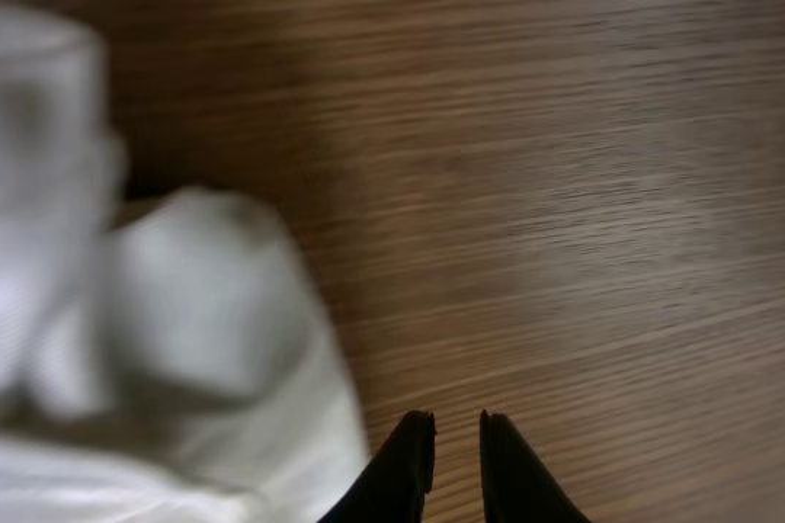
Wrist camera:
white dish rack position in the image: white dish rack not found
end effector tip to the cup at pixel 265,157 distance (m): no cup in this image
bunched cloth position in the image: 186,320
